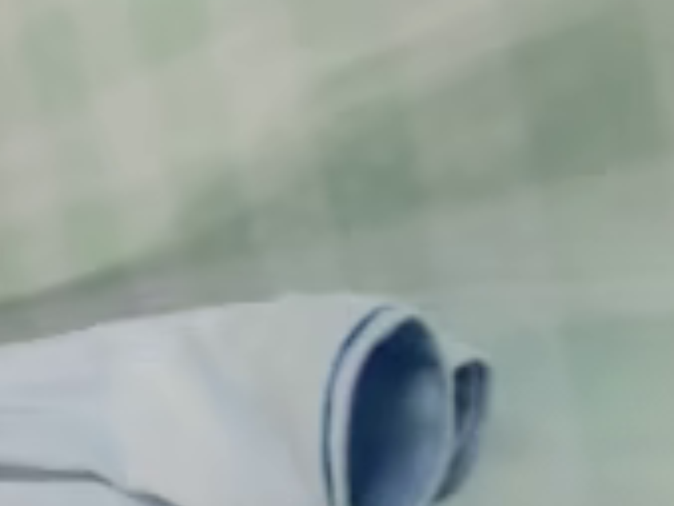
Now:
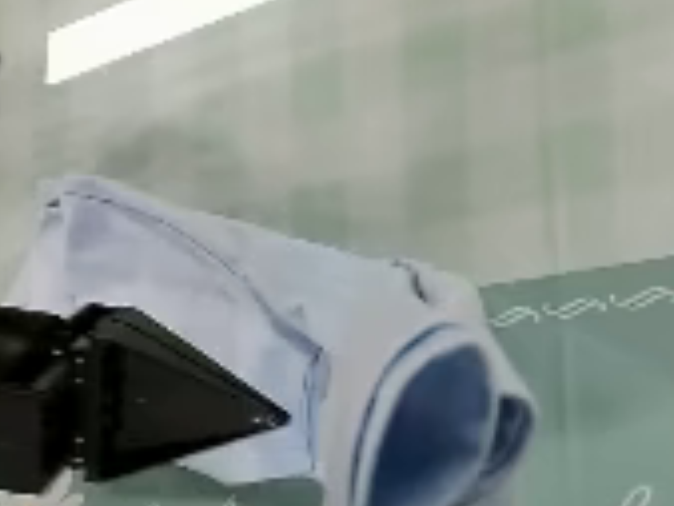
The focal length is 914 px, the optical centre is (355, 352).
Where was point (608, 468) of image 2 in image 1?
out of view
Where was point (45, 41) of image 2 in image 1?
out of view
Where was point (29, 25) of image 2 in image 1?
out of view
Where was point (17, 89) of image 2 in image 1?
out of view
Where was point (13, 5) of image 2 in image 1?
out of view
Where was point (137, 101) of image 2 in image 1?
out of view
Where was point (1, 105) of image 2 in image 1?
out of view
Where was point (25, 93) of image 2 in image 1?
out of view
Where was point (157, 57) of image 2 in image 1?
out of view
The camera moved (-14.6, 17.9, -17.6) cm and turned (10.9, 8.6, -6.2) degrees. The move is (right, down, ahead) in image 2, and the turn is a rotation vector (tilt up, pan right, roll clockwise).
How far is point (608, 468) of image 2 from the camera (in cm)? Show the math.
Same point in image 1: out of view, so can't triangulate
Estimated depth ≈ 44.7 cm
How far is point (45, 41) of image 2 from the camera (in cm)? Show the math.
Same point in image 1: out of view, so can't triangulate
Estimated depth ≈ 69.4 cm
